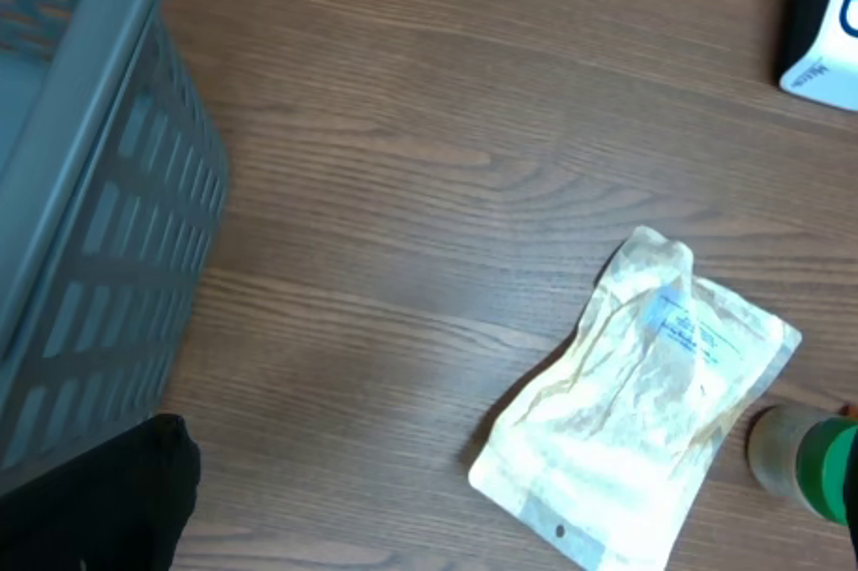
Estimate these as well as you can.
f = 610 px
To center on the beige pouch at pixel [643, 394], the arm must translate right.
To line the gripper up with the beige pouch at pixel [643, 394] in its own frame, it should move 0.104 m to the right and 0.210 m down.
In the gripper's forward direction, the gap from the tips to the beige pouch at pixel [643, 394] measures 0.258 m.
